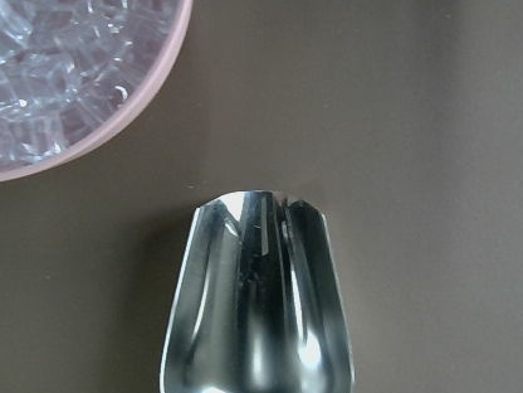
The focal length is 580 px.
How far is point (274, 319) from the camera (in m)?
0.31
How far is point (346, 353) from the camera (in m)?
0.29
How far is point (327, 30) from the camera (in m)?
0.32
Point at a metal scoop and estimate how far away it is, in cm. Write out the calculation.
Location: (255, 375)
Edge pixels: (165, 346), (353, 378)
Apparent size = sqrt((353 - 165)^2 + (378 - 346)^2) = 191 px
True size ≈ 9.6 cm
Distance from the camera = focal length * true size / apparent size = 580 * 9.6 / 191 = 29.2 cm
